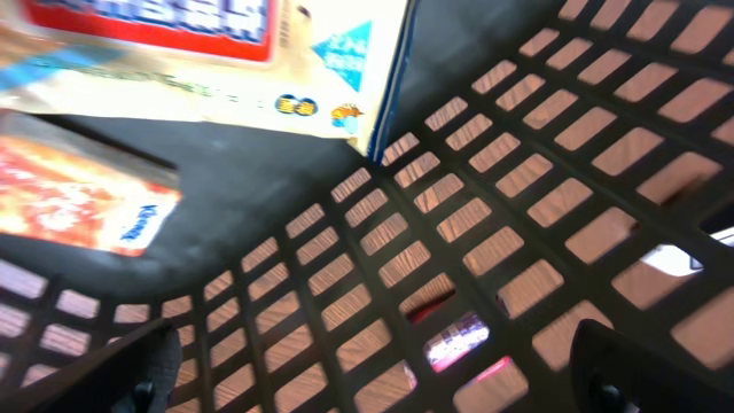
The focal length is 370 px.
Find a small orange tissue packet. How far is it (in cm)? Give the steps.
Pixel: (90, 196)
Opposite edges: (74, 244), (93, 140)
Apparent size = √((93 - 74)² + (244 - 140)²) = 106 px
True size ≈ 5.2 cm
Distance = focal length · true size / apparent size = 370 · 5.2 / 106 = 18.2 cm
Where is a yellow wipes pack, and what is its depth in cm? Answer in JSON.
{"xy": [279, 64], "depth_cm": 15.7}
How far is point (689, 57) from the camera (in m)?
0.166
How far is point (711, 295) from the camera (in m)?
0.121
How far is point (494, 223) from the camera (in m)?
0.173
